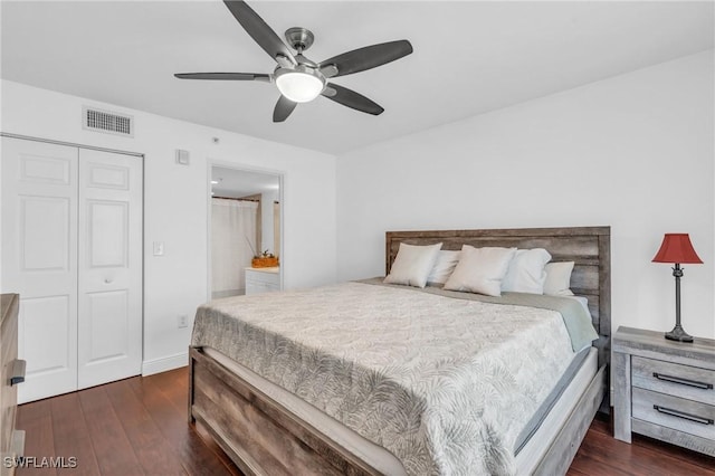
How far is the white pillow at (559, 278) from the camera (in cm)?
258.2
